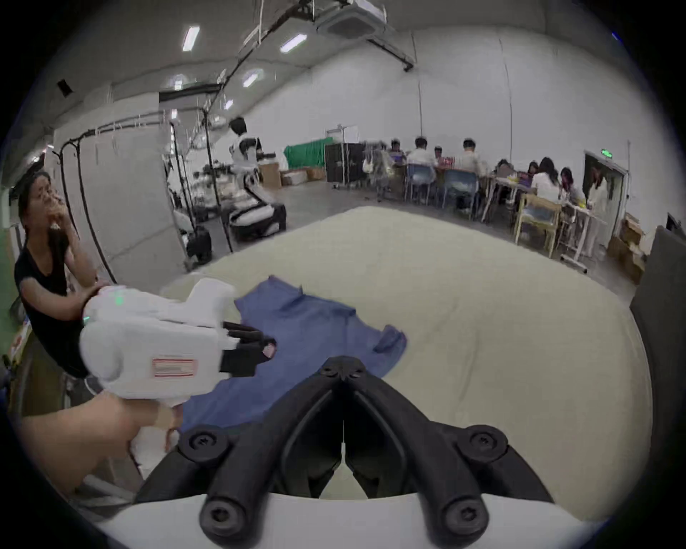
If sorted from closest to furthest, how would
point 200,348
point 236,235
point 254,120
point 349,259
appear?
point 200,348
point 349,259
point 236,235
point 254,120

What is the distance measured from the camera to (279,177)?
628.7cm

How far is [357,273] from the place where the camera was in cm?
67.4

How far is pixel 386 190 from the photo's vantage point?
3787mm

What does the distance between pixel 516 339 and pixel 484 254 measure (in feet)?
1.581

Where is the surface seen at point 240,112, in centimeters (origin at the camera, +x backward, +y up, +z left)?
(-717.7, 813.9, 512.1)

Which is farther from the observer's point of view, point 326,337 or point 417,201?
point 417,201

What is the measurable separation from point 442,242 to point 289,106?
9713 millimetres

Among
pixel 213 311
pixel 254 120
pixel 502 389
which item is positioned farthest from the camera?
pixel 254 120

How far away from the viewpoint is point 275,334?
45.5 centimetres

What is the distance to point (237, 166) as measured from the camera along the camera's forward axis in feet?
5.824

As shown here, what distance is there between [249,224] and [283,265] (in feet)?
5.547

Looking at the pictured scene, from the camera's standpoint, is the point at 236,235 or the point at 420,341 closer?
the point at 420,341

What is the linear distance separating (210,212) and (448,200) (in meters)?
4.611

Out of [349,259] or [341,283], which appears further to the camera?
[349,259]

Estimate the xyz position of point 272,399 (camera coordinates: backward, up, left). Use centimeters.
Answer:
(-31.8, -23.1, 13.0)

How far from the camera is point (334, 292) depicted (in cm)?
58.9

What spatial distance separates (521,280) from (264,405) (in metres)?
0.883

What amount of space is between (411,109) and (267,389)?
6.808 metres

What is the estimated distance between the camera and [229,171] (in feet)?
5.723

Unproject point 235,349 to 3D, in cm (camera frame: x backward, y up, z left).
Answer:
(-17.5, -7.4, 10.6)

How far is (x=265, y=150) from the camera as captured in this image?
7766 mm

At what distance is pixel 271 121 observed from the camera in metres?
7.339
